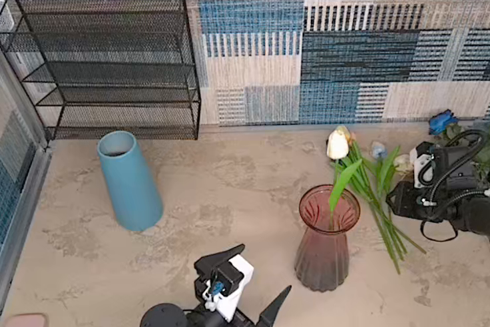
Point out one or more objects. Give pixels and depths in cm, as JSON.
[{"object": "pink ribbed glass vase", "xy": [321, 265], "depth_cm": 101.7}, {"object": "black wire mesh shelf", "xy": [92, 64], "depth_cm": 112.9}, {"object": "blue rose", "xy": [437, 124], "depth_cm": 119.0}, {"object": "teal cylindrical vase", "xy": [134, 196], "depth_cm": 97.4}]
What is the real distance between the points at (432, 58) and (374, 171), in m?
0.297
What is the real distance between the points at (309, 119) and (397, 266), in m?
0.448
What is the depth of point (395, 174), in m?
1.146
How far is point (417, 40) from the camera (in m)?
1.114
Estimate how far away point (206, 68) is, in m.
1.147
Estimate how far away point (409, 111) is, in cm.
127.6
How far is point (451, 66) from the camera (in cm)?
117.5
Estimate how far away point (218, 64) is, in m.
1.146
